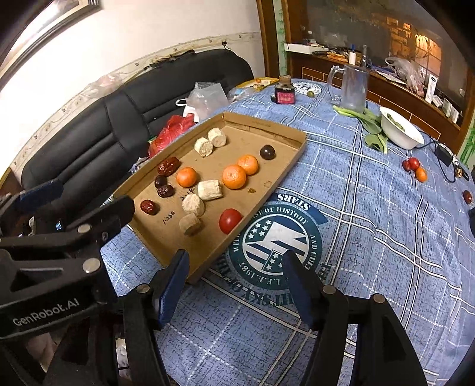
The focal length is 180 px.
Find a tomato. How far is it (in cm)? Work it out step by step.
Position in the image: (230, 217)
Opposite edges: (220, 229), (237, 210)
Apparent size = √((237 − 220)² + (229 − 210)²) = 25 px
Real size ≈ 3.1 cm
Distance = focal length × real size ÷ apparent size = 180 × 3.1 ÷ 25 = 22.3 cm
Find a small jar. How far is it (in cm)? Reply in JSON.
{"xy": [284, 93], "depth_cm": 41.2}
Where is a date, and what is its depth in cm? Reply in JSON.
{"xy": [167, 166], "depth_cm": 30.1}
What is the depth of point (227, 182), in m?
0.259
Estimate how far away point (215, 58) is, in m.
0.944
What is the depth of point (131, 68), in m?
0.797
